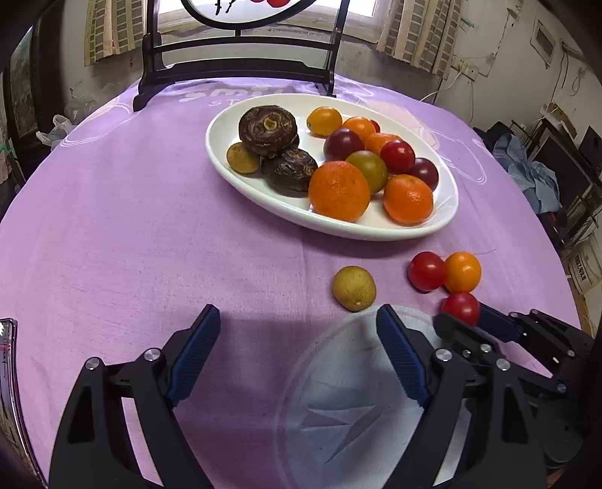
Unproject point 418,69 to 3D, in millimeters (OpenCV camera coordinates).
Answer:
(557, -824, 718)

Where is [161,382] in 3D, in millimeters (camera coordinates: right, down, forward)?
(-47, 47, 60)

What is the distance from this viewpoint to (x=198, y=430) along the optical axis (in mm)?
85

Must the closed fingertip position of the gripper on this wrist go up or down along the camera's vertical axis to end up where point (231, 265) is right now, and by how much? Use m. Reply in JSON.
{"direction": "up", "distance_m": 0.024}

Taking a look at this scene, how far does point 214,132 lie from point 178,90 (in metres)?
0.29

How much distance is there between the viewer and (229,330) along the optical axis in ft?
0.40

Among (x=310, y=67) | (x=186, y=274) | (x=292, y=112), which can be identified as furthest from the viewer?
(x=310, y=67)

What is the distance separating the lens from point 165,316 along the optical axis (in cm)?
11.8

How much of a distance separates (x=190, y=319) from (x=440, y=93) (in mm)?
1295

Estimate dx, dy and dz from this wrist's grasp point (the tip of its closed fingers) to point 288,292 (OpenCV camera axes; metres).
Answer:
(-0.005, -0.008, 0.010)

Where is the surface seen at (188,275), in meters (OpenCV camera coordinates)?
(-0.069, 0.017, 0.135)

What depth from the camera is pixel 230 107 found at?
0.21 m

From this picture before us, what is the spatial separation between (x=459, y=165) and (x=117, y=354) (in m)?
0.46

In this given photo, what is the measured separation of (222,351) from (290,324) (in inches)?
1.66

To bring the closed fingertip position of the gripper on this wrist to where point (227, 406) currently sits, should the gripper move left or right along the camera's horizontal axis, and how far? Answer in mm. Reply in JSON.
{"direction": "left", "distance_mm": 36}

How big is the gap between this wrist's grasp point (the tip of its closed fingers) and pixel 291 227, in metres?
0.06

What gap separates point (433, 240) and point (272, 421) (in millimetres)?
191

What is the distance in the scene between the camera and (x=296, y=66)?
1.054 feet

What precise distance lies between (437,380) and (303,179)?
147 millimetres

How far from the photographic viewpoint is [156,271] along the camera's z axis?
0.13m

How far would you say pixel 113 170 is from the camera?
0.582 ft

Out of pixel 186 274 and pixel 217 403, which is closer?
pixel 217 403

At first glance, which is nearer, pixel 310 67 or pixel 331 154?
pixel 331 154

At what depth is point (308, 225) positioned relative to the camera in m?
0.14

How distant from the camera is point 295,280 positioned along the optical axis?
0.14 metres

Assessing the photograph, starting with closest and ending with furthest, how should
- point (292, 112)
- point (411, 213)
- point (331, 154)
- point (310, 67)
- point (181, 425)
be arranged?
point (181, 425)
point (411, 213)
point (331, 154)
point (292, 112)
point (310, 67)

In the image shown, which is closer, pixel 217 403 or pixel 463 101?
pixel 217 403
